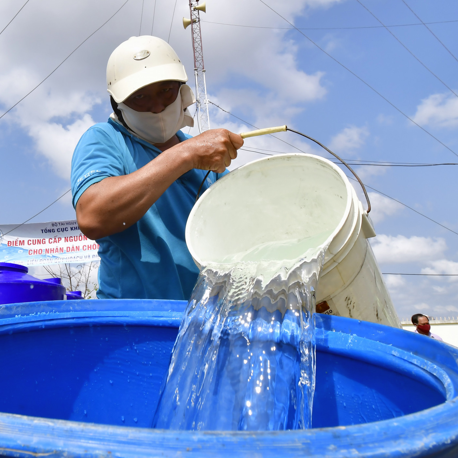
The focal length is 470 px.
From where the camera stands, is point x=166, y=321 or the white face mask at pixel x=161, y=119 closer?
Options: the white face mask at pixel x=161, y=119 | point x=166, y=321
point x=166, y=321
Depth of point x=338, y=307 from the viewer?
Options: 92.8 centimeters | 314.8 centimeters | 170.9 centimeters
92.8 centimeters
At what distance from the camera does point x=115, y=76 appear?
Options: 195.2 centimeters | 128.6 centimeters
128.6 centimeters
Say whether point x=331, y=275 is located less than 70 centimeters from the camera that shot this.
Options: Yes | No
No
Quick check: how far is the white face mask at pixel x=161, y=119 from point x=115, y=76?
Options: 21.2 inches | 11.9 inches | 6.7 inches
6.7 inches
